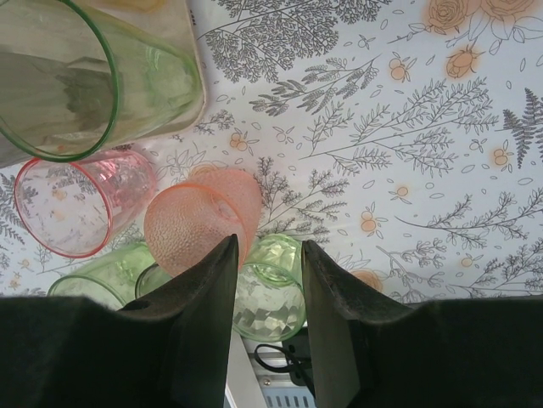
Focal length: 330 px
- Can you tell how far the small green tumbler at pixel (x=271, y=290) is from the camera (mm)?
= 344
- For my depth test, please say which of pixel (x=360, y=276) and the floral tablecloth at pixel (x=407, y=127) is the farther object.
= pixel (x=360, y=276)
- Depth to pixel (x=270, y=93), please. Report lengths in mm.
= 285
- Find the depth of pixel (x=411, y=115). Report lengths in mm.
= 269
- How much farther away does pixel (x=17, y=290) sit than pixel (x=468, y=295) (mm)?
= 111
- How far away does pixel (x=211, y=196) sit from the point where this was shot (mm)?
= 323
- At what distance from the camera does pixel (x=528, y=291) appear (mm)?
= 298
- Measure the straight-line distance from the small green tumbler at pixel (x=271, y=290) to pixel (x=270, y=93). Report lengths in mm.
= 192
